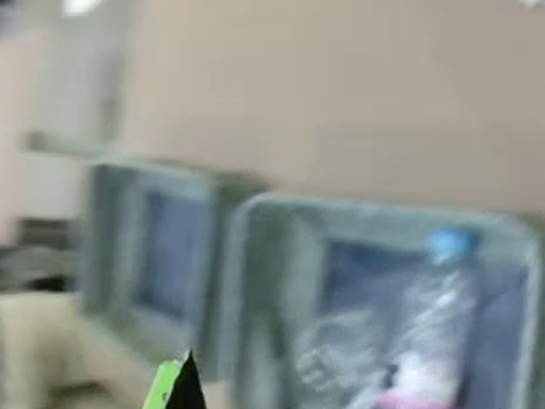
Input: Less than 20 centimeters between the lens and the pink label at (422, 404)?
Output: No.
Input: Which is nearer to us in this shot, the spot at (494, 356) or the spot at (145, 318)?
Output: The spot at (494, 356).
Input: How much more distant from the viewpoint is the spot at (364, 29) than the spot at (531, 367)? Report lengths in cm.
Output: Roughly 23.1 centimeters.
